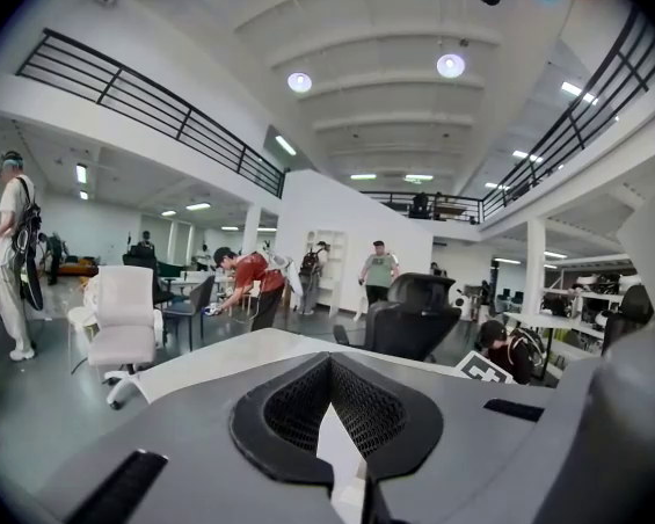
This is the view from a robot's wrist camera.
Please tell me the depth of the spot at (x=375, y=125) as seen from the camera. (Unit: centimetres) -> 500 centimeters
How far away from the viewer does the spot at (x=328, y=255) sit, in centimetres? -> 397 centimeters
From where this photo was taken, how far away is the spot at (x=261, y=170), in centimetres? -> 444 centimeters
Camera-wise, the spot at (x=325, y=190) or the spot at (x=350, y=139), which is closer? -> the spot at (x=325, y=190)
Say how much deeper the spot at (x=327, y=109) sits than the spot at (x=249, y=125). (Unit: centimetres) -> 124 centimeters
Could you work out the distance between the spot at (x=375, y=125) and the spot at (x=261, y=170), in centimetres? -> 405 centimeters
